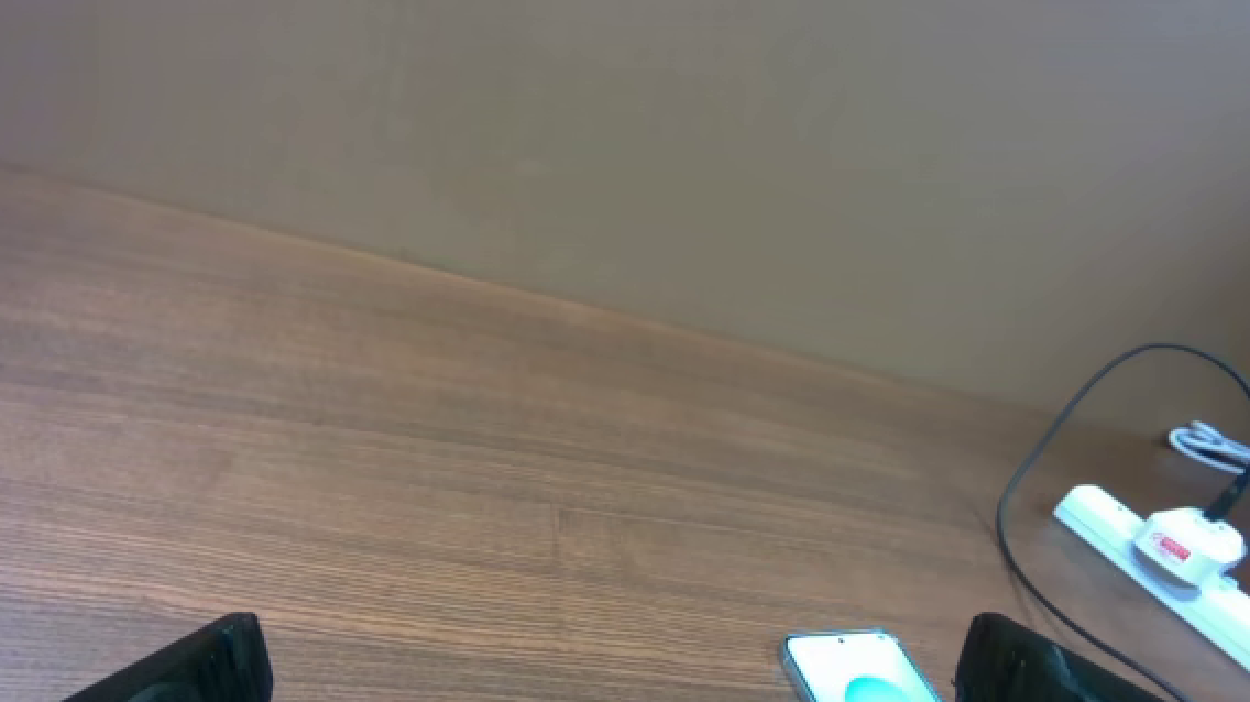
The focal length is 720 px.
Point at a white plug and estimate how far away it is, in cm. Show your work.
Location: (1196, 546)
Opposite edges: (1171, 573), (1206, 520)
Apparent span = √((1206 − 1171)² + (573 − 520)²) = 64 px
Physical span ≈ 4.4 cm
Distance = focal length × physical span ÷ apparent span = 720 × 4.4 ÷ 64 = 49.5 cm
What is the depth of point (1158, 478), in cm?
70.0
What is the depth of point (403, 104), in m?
0.53
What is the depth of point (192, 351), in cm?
40.4
